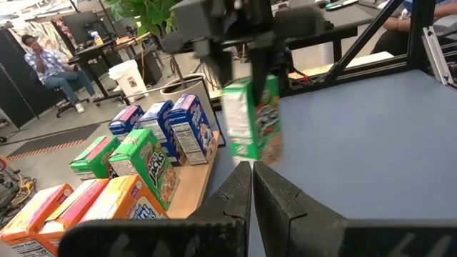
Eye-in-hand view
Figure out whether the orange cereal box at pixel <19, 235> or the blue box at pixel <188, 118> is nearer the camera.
The orange cereal box.
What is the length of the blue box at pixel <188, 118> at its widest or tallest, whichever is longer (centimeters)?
Around 13.3 cm.
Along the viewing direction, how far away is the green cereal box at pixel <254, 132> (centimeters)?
Around 28.1 cm.
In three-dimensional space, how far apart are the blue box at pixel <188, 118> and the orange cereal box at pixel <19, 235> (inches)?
Around 10.2 in.
